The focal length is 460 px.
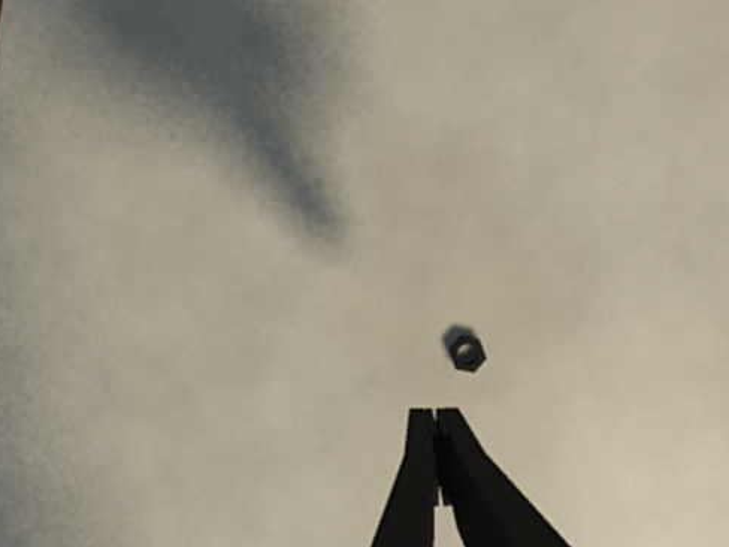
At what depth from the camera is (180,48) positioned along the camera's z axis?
244 mm

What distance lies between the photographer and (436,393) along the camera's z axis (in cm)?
22.7

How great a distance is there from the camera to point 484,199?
222mm

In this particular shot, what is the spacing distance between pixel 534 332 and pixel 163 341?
191mm

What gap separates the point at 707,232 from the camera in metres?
0.207

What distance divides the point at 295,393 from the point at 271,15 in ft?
0.628

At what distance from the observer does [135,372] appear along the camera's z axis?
0.250 metres

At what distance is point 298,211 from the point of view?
0.236 meters

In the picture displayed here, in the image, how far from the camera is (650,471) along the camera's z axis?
8.35 inches

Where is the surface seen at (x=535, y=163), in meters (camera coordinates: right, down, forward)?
(0.084, -0.053, 0.219)

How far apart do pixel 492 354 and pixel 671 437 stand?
9.5cm

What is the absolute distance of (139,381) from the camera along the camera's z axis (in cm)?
25.0

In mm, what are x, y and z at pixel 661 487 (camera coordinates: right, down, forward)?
(146, 105, 211)

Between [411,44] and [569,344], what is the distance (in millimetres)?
167

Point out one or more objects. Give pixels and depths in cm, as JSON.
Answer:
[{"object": "nut", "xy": [475, 360], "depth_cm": 21.8}]
